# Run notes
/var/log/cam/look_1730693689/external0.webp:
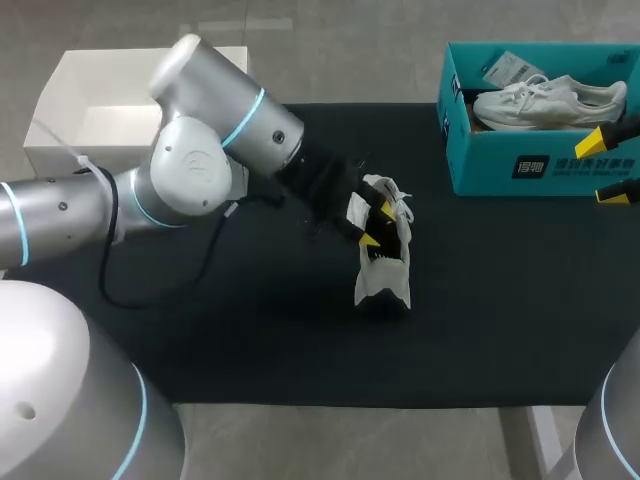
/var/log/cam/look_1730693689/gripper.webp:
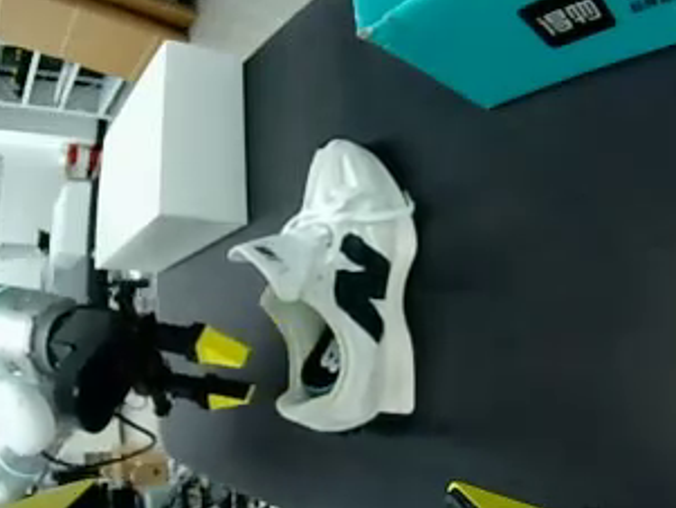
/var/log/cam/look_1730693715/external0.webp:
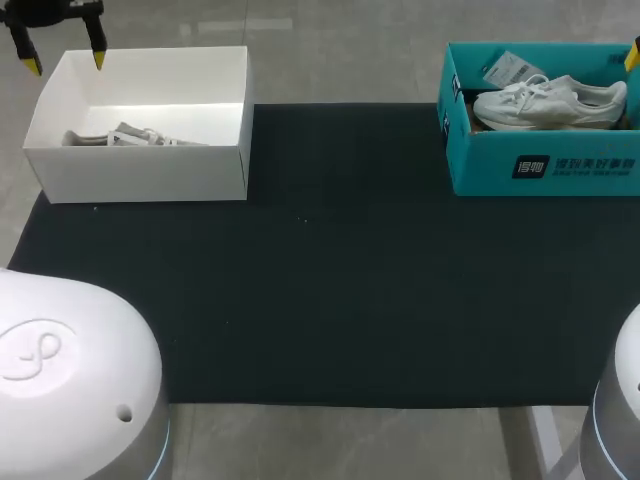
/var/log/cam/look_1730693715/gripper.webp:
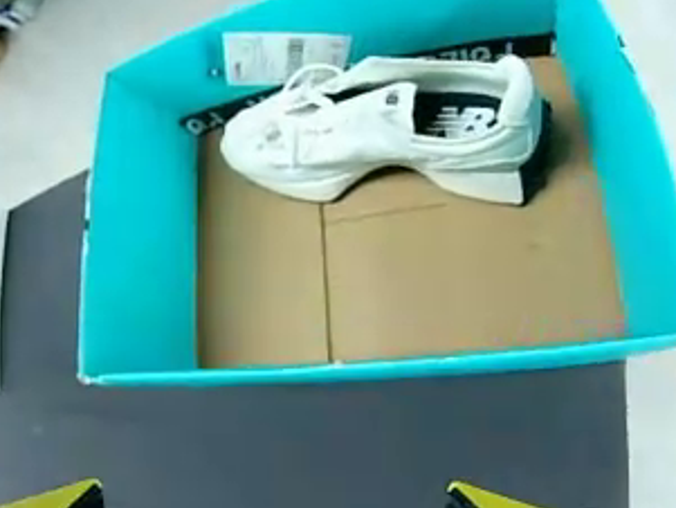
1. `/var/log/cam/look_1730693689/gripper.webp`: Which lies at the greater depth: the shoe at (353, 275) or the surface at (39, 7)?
The surface at (39, 7) is farther.
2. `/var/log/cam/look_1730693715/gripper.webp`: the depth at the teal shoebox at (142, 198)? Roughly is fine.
The camera is 41 centimeters from the teal shoebox at (142, 198).
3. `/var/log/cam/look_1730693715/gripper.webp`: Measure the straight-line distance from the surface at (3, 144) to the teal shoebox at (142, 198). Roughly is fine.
Around 251 centimeters.
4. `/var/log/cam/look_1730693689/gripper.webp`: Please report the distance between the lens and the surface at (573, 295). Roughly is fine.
33 centimeters from the camera.
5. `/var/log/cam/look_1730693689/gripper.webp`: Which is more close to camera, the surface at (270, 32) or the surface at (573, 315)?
the surface at (573, 315)
